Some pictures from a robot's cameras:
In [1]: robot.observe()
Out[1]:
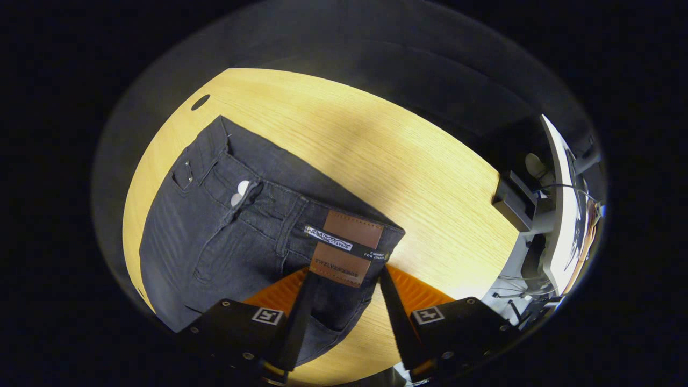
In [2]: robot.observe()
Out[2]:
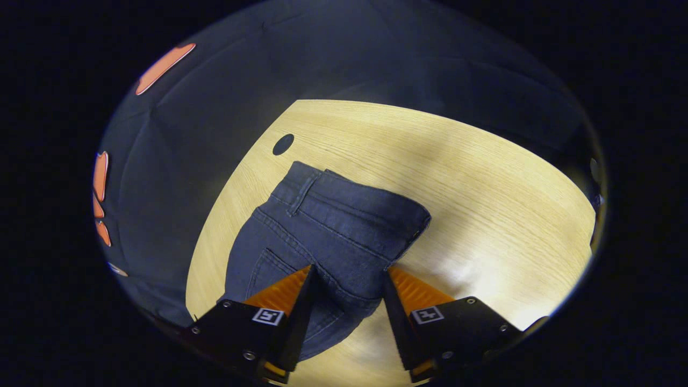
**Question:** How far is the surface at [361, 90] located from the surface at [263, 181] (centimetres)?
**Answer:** 40.9

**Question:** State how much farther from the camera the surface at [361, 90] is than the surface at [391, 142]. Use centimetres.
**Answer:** 21.9

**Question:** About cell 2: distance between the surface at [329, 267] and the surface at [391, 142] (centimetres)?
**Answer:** 18.0

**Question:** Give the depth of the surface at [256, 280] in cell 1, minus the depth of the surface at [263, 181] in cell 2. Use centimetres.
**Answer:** -15.4

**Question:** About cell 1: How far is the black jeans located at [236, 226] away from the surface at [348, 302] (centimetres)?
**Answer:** 13.5

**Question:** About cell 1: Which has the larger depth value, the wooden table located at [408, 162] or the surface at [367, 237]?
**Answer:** wooden table located at [408, 162]

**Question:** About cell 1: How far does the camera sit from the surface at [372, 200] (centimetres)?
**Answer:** 16.4

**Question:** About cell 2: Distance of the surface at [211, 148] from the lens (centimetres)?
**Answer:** 29.0

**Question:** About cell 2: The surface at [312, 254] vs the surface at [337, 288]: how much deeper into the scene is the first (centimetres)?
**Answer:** 2.6

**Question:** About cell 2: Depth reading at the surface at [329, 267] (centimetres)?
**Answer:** 15.0

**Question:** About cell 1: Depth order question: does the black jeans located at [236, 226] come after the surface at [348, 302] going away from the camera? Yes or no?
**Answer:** yes

